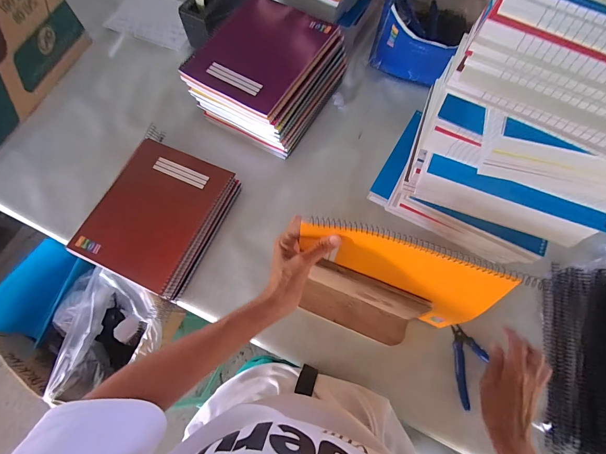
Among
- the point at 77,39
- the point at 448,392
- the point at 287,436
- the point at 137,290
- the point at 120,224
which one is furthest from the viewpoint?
the point at 77,39

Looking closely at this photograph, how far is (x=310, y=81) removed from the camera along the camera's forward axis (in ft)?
1.867

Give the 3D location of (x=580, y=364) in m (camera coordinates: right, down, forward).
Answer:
(0.422, 0.210, 0.482)

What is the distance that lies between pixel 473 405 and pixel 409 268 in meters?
0.245

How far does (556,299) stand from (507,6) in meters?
0.483

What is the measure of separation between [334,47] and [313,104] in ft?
0.348

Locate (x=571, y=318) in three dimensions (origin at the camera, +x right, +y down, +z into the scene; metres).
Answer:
(0.426, 0.147, 0.504)

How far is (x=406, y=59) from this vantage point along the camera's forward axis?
24.26 inches

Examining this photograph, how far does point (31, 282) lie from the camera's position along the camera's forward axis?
60.2 centimetres

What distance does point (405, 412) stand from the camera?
18.58 inches

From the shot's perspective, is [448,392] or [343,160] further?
[343,160]

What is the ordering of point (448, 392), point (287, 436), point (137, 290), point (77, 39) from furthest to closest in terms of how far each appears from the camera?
point (77, 39) > point (137, 290) > point (448, 392) > point (287, 436)

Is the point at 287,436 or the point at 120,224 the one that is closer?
the point at 287,436

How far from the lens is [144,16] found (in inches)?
28.22

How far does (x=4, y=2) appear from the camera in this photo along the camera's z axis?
524mm

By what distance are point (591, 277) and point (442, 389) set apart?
0.313 metres

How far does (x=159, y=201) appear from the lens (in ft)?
1.778

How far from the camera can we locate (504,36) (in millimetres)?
239

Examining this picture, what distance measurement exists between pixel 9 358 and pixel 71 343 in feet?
0.440

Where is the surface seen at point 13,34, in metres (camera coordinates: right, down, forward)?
(-0.530, -0.352, 0.550)

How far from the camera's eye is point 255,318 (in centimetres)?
36.7

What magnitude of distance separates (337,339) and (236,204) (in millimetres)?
305

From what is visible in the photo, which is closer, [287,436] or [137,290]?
[287,436]
